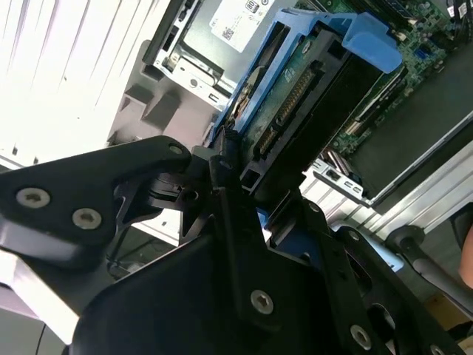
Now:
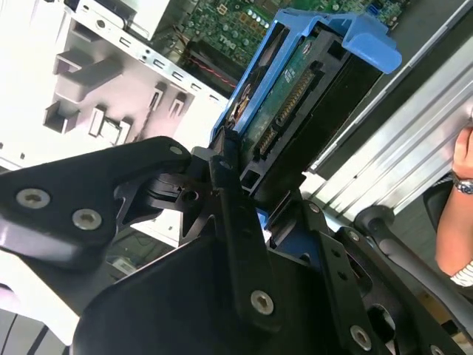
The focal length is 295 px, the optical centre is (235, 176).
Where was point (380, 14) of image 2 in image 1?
[427, 57]
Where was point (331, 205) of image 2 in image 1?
[365, 226]
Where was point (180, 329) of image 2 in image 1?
on the gripper
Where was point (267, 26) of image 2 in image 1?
hidden
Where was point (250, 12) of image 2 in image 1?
hidden
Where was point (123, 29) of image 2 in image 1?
[213, 86]
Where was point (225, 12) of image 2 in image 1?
hidden
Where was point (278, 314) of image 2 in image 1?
on the gripper
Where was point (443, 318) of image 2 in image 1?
[451, 322]
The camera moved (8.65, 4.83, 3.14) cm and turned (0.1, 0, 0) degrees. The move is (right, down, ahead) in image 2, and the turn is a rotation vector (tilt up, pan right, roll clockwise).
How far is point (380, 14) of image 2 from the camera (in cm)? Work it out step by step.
In image 1: (427, 57)
Lens distortion: small
Corrected for the turn = (427, 57) rotated by (-0.1, 0, 0) degrees = (427, 58)
Parallax in x = 427 − 380 = 47 px
Pixels from centre = 427 − 235 = 192 px
Depth = (focal length × move right − pixels from centre × move ahead) ÷ parallax = (295 × 8.65 − 192 × 3.14) ÷ 47 = (2551.75 − 602.88) ÷ 47 = 1948.87 ÷ 47 = 41.5 cm
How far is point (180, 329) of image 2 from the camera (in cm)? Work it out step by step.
In image 1: it moves with the camera, so can't triangulate
Depth by eye ≈ 5.9 cm
